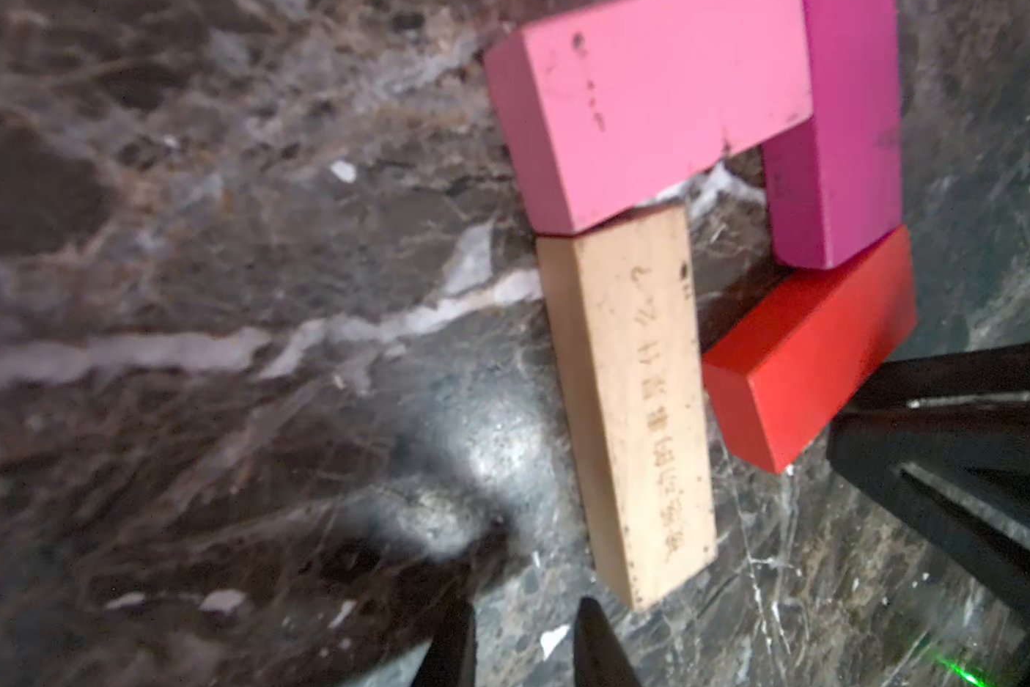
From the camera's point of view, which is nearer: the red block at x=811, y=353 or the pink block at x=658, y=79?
pink block
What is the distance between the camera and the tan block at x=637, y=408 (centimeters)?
9.3
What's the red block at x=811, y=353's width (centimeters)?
3.2
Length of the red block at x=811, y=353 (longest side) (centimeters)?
6.4
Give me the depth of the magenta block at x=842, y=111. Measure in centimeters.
10.4
